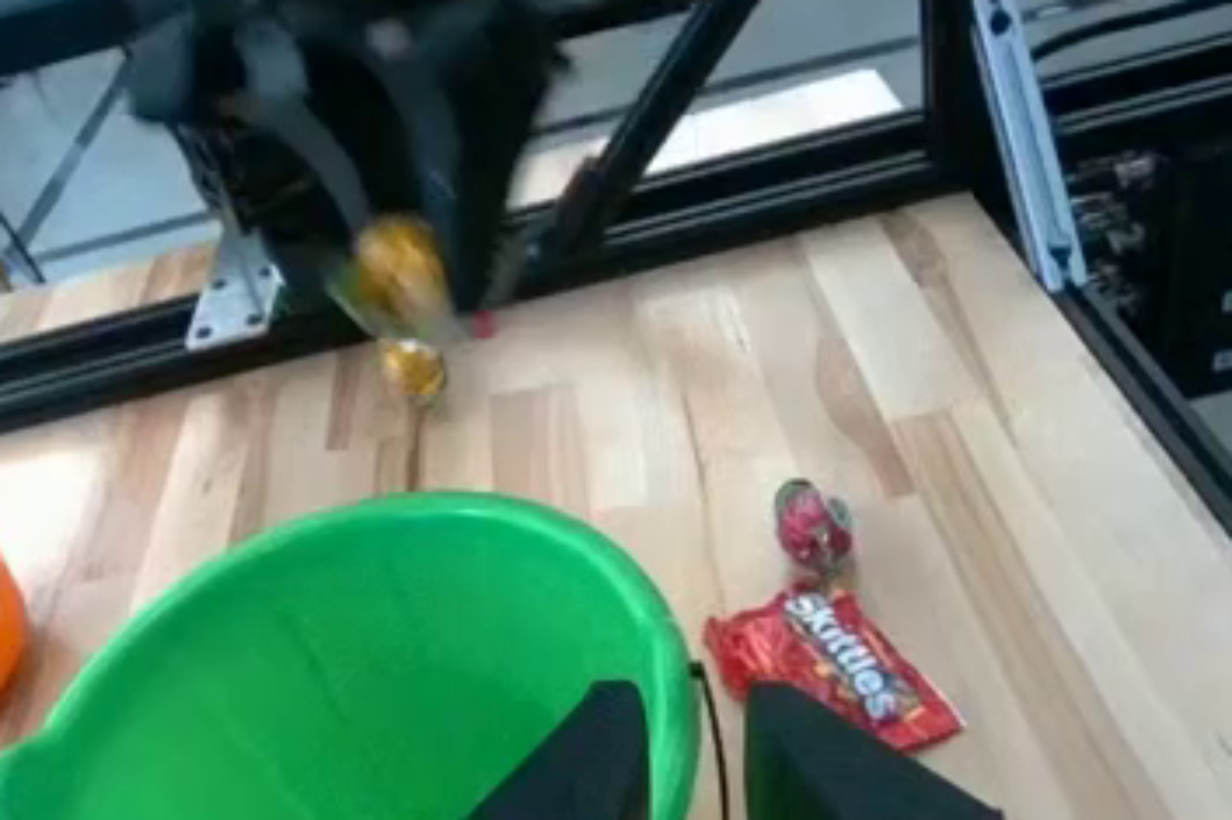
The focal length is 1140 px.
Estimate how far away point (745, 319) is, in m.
0.57
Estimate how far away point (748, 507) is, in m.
0.47
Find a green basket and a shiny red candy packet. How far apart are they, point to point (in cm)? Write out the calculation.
Green basket: pixel (315, 706), depth ≈ 34.1 cm
Shiny red candy packet: pixel (804, 643), depth ≈ 39.8 cm
Offset in the image plane ≈ 15.8 cm
Depth offset = 39.8 - 34.1 = 5.7 cm
Distance = sqrt(offset in the image plane^2 + depth offset^2) = sqrt(15.8^2 + 5.7^2) = 16.8 cm
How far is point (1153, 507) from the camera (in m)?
0.42
